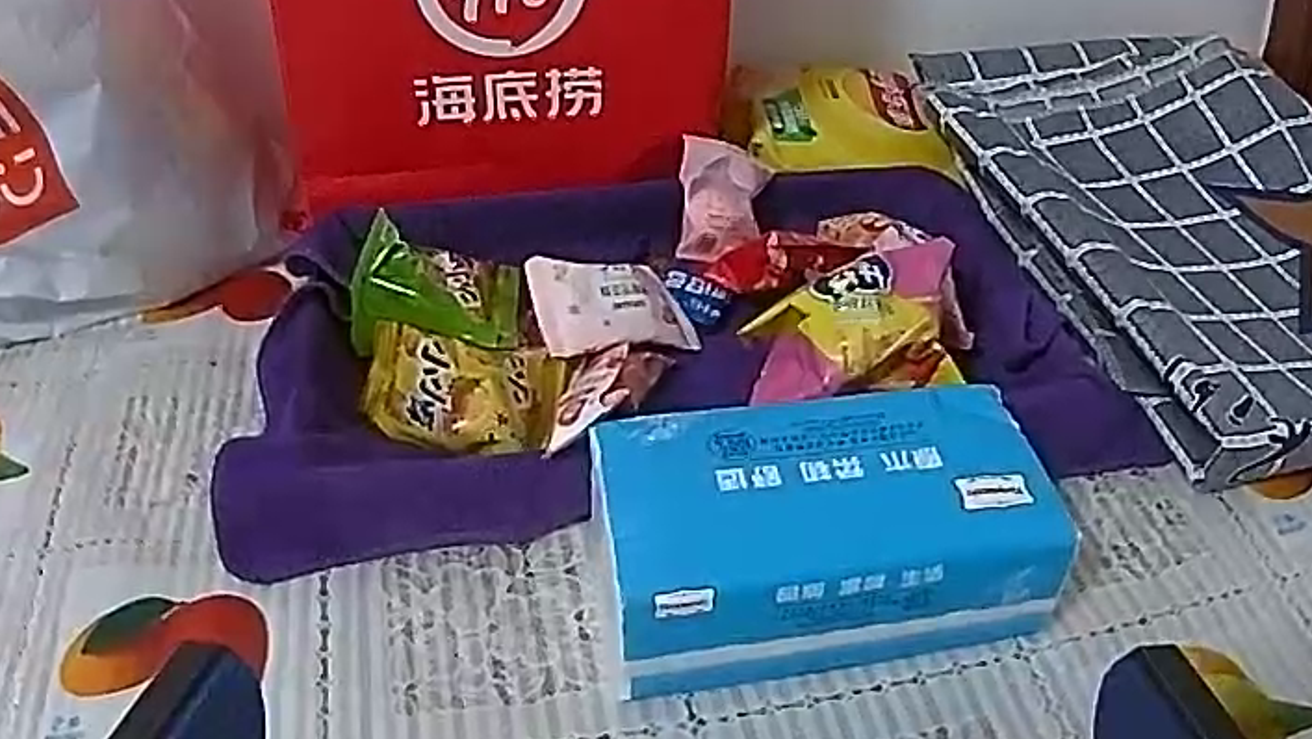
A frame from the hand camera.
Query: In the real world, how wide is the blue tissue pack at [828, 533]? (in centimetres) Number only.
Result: 9.3
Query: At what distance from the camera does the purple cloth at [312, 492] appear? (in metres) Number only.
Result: 0.405
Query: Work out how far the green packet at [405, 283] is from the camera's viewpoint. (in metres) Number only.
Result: 0.486
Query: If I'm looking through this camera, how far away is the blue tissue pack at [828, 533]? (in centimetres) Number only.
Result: 35.9
